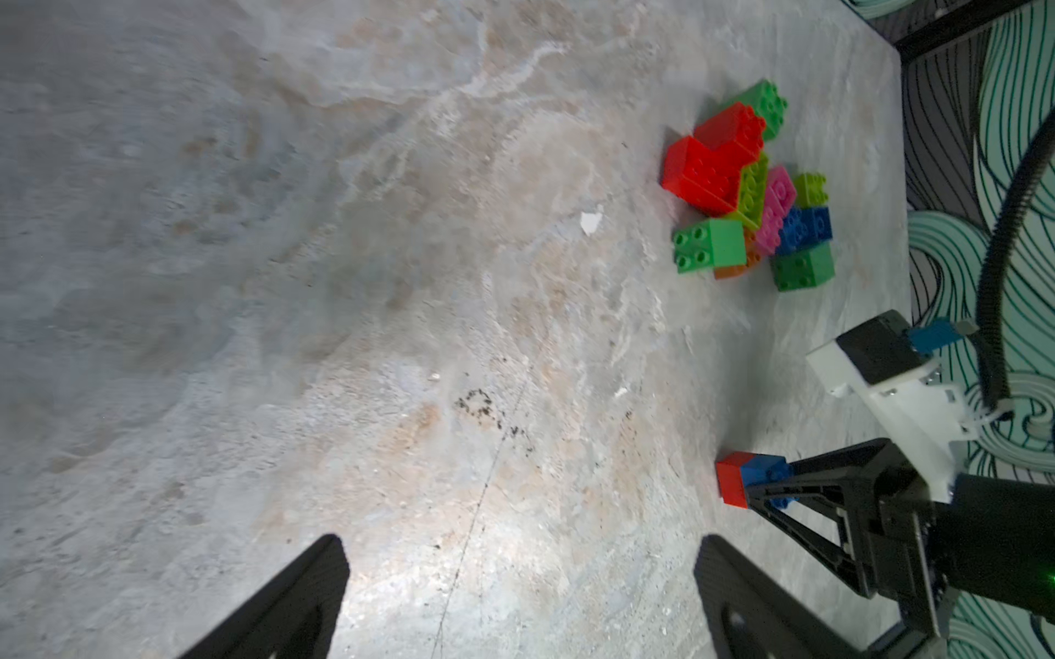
Measured in 3D, the distance from the lime-green brick at pixel (709, 245) to the lego at pixel (701, 177) is 5.1 cm.
In the real world, the longest dimension of the lego at pixel (701, 177) is about 6.7 cm.
Measured along its longest side, the lime-green brick at pixel (709, 245) is about 5.1 cm.
